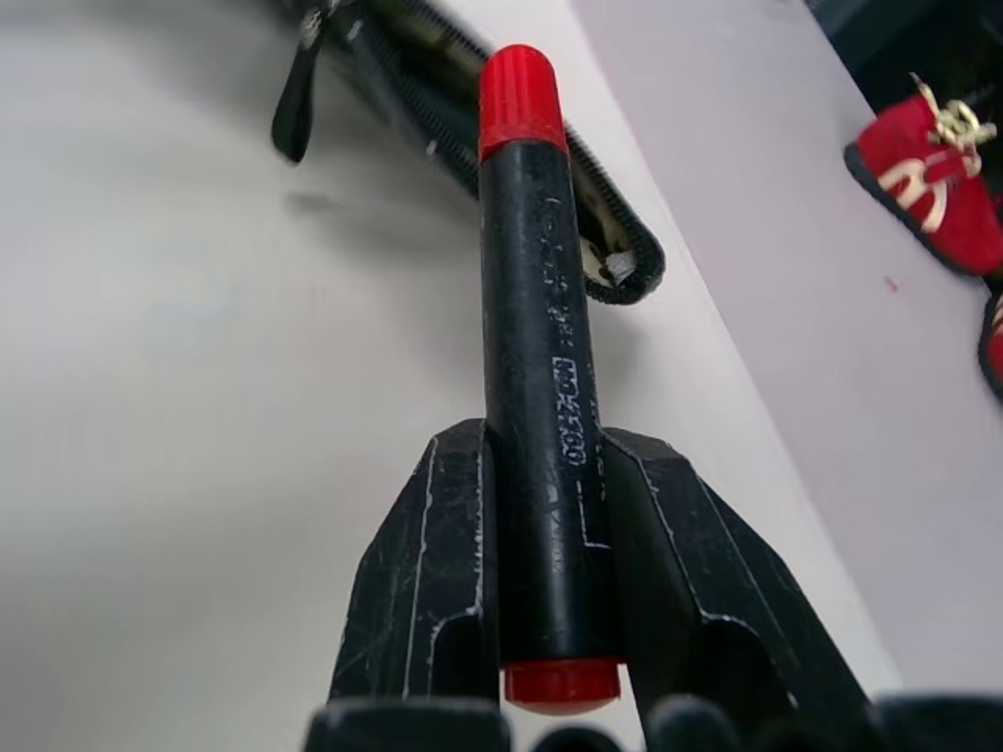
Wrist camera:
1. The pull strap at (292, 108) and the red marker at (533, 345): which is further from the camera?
The pull strap
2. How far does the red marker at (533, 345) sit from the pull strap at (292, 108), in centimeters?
16.5 centimeters
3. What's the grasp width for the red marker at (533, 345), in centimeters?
1.7 centimeters
